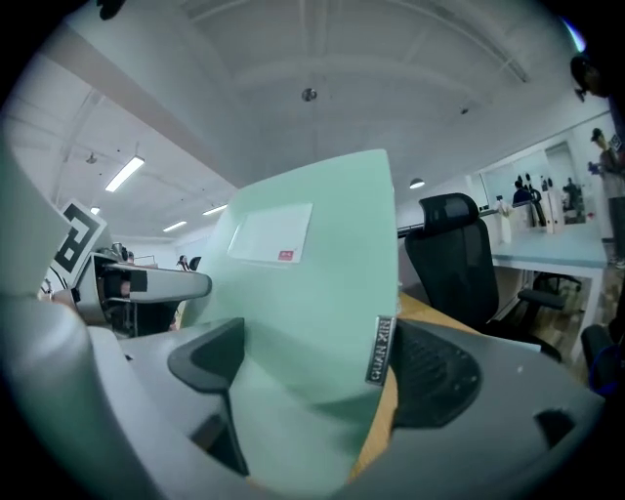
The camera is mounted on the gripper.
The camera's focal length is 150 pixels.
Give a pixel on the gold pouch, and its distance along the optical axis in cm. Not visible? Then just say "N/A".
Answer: N/A
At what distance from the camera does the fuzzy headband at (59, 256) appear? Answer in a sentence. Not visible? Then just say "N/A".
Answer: N/A
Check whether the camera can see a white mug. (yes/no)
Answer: no
